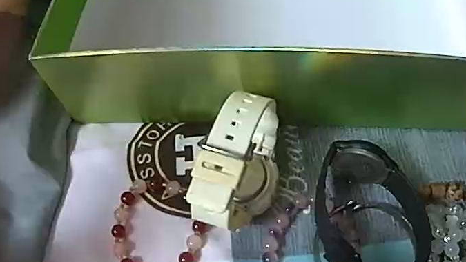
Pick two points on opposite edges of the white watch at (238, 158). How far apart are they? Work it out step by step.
True span ≈ 6.6 cm
Edges: (223, 228), (253, 93)
Apparent span = √((253 − 223)² + (228 − 93)²) = 138 px
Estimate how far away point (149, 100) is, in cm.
23.5
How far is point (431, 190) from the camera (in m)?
0.233
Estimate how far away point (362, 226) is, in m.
0.228
